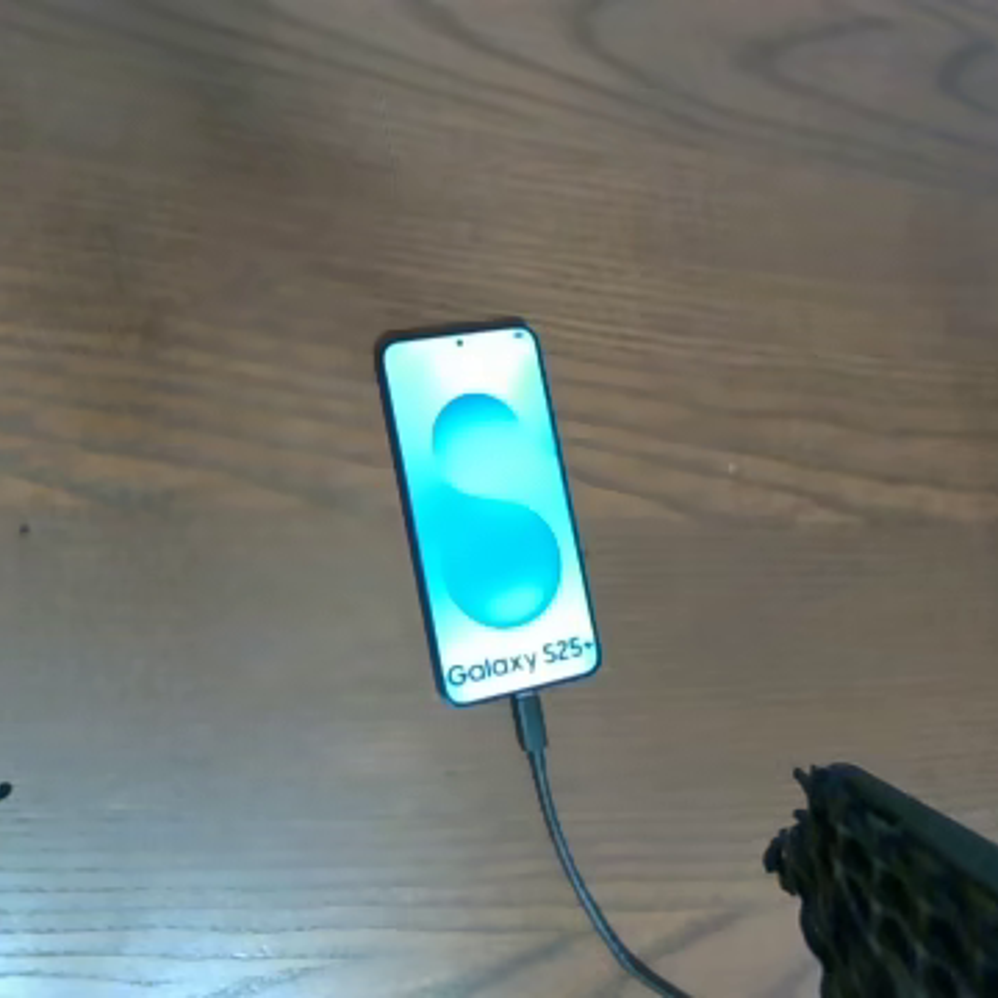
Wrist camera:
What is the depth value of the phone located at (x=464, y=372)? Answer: I'd say 39.1 centimetres.
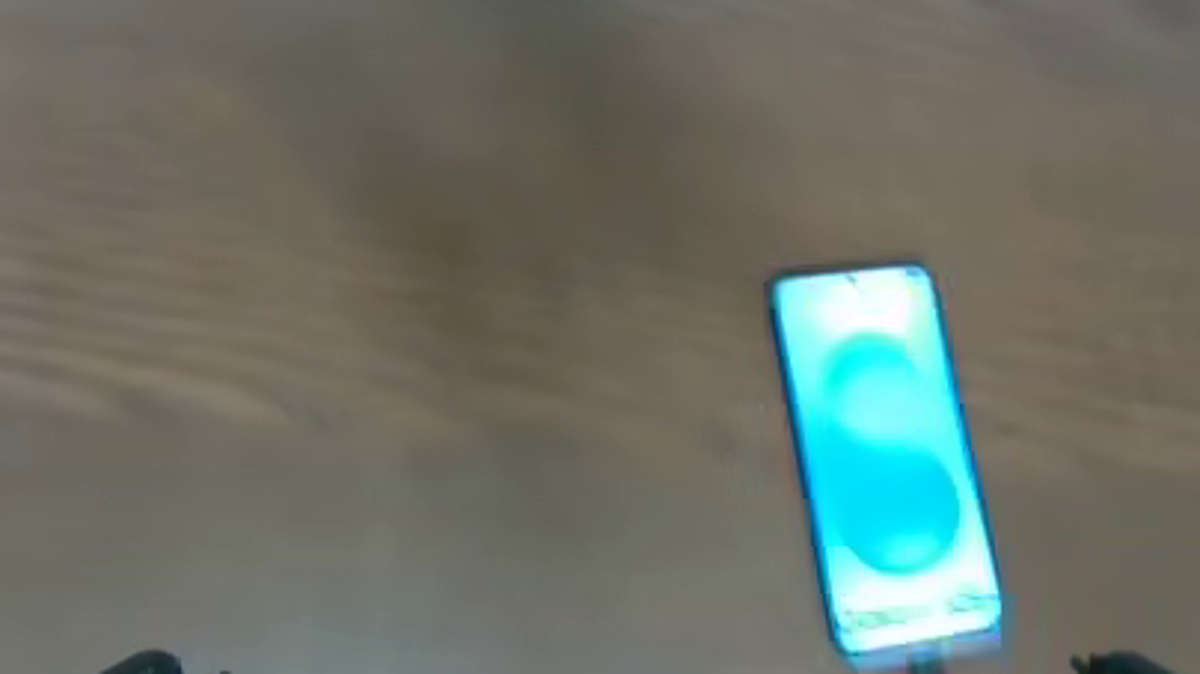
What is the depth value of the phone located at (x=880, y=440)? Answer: I'd say 40.0 centimetres.
